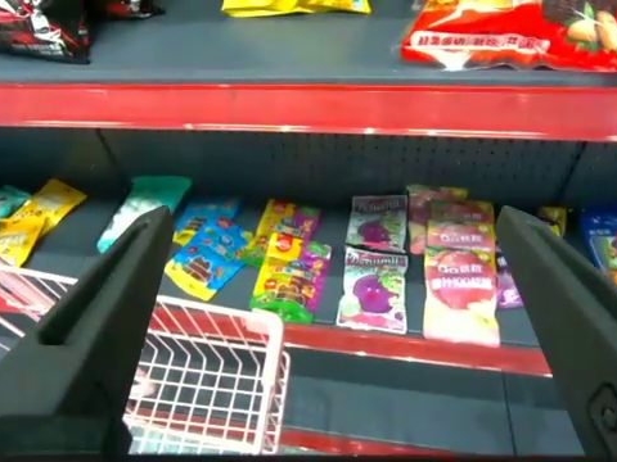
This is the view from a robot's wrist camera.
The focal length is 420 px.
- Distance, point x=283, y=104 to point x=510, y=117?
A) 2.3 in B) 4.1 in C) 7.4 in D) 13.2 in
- C
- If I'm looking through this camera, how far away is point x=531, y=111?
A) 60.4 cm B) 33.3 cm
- B
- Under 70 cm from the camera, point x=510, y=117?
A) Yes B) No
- A
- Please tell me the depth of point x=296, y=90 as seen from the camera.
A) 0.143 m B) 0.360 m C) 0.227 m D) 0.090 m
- B
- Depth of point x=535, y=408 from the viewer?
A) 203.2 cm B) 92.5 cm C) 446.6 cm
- B
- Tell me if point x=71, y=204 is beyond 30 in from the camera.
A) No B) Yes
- B
